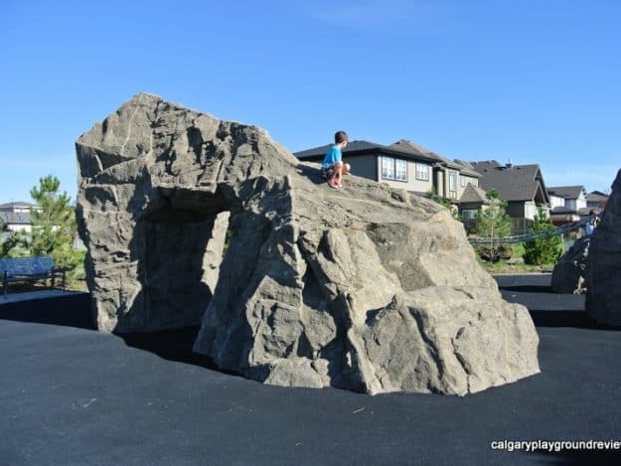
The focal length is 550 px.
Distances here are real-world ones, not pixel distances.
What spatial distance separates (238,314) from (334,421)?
2713 millimetres

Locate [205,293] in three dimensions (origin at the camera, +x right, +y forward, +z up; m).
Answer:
(-2.16, 11.37, -1.24)

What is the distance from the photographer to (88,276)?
1025 cm

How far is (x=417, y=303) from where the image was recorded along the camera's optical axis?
625 centimetres

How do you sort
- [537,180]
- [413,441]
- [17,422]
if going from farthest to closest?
[537,180] → [17,422] → [413,441]

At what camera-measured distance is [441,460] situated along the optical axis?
4248mm

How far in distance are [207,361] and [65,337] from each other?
353cm

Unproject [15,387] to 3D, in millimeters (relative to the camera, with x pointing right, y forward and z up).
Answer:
(-3615, 6848, -1888)

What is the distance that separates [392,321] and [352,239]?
1474mm

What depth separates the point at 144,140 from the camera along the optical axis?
10.2 m

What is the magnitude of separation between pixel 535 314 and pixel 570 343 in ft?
8.91

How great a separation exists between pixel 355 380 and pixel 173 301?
222 inches

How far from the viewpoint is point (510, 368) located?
6.35 m

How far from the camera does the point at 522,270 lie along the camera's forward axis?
20.3 meters

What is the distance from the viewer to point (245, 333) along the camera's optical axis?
286 inches

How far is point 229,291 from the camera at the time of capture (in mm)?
8065

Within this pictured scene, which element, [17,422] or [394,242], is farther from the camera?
[394,242]

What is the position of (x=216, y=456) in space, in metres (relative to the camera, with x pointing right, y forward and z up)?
(-0.77, 4.51, -1.82)

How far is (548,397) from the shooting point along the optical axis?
566 centimetres

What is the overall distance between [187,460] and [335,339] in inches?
103

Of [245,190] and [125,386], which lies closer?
[125,386]

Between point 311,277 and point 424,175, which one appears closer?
point 311,277

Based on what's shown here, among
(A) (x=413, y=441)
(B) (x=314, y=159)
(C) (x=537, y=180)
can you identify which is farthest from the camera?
(C) (x=537, y=180)
